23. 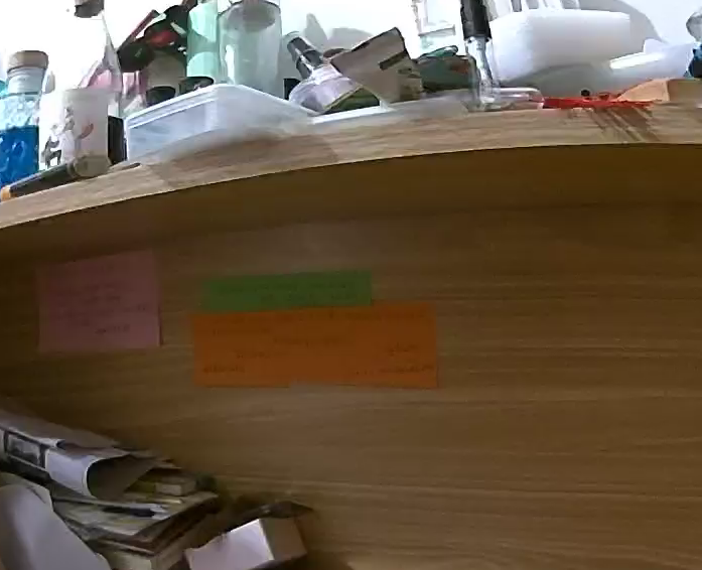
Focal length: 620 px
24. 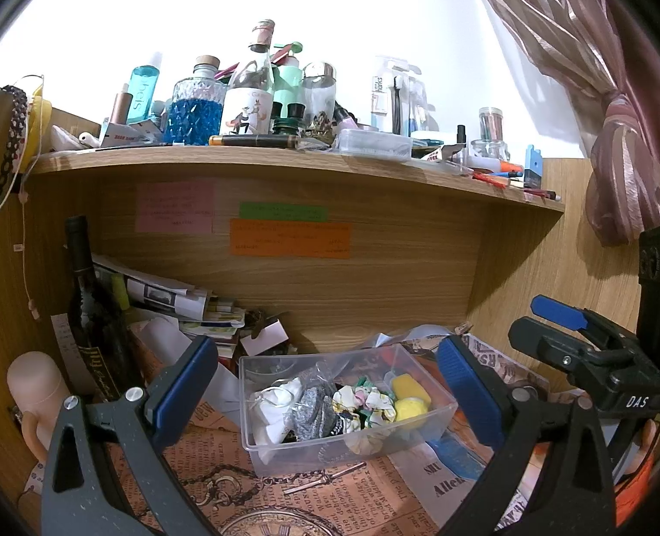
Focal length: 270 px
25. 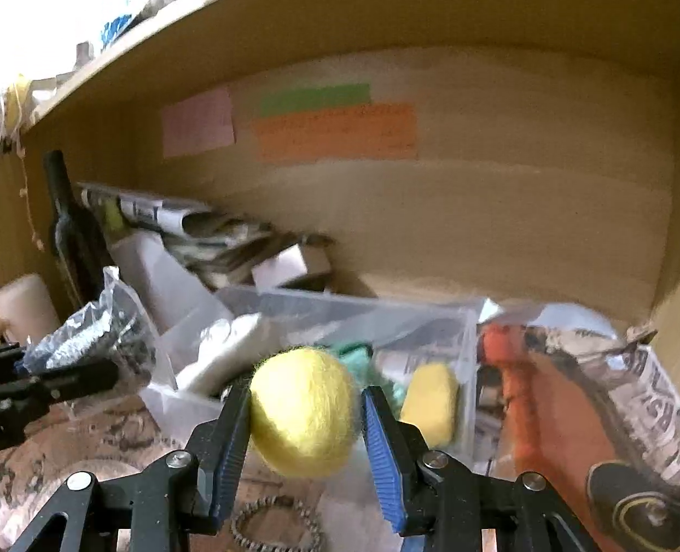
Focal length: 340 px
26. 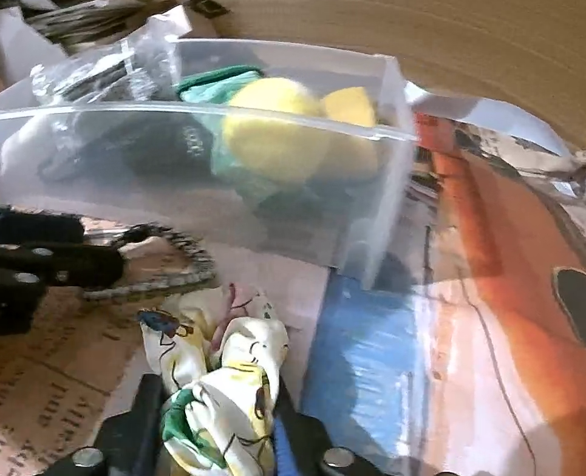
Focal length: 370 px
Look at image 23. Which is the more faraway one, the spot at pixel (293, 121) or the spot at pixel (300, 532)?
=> I'd go with the spot at pixel (300, 532).
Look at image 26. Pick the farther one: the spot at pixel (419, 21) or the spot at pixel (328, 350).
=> The spot at pixel (419, 21) is more distant.
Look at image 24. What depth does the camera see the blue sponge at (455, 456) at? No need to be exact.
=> About 10 inches.
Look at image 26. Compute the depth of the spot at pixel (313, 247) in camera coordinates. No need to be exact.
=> It's 7 inches away.
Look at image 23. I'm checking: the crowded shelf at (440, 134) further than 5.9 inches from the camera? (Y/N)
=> Y
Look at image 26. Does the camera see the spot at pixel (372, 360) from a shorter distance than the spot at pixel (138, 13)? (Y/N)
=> Y
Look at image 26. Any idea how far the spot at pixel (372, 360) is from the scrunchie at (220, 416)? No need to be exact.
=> My estimate is 3 inches.
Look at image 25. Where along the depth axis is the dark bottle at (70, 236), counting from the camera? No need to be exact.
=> The camera is 12 inches from the dark bottle at (70, 236).
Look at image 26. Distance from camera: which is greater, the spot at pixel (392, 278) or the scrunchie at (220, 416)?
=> The spot at pixel (392, 278) is the more distant one.
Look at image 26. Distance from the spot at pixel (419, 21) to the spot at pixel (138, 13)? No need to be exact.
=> 11 inches
